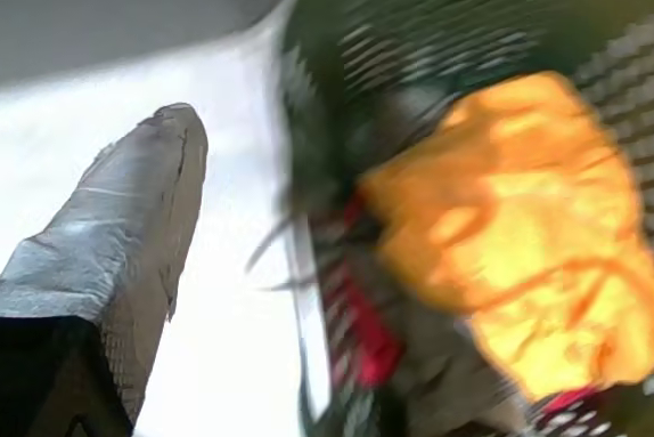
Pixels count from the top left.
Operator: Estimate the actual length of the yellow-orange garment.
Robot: 239 millimetres
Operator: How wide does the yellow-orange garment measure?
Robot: 165 millimetres
